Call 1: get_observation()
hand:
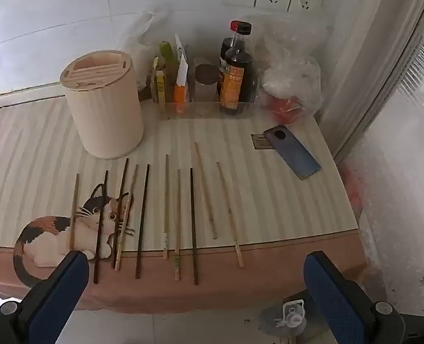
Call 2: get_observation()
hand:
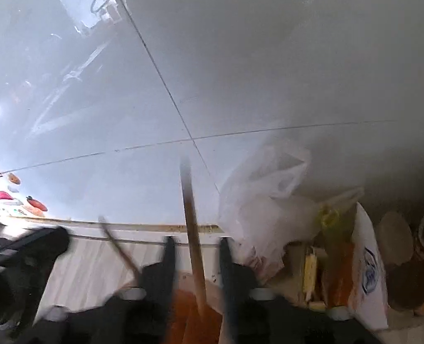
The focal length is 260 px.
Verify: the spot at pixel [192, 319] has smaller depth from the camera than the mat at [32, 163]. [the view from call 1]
No
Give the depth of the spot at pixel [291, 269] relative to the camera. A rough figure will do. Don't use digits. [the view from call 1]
Four hundred fifty-three millimetres
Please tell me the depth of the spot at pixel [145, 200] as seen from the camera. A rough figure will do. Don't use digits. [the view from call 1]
Five hundred millimetres
